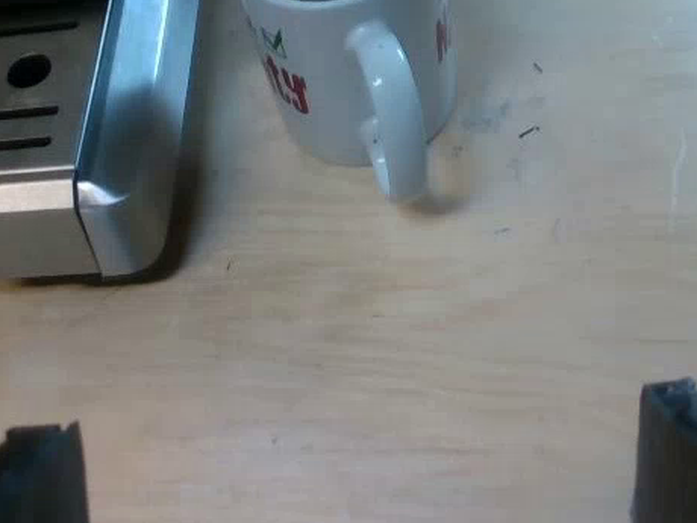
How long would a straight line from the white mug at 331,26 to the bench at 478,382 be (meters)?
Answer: 0.142 m
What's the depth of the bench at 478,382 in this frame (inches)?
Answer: 13.7 in
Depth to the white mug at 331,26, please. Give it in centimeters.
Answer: 33.7 cm
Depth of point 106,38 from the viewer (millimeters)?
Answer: 393 mm
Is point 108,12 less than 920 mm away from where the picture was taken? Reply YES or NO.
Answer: YES
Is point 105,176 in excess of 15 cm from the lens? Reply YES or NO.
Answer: YES
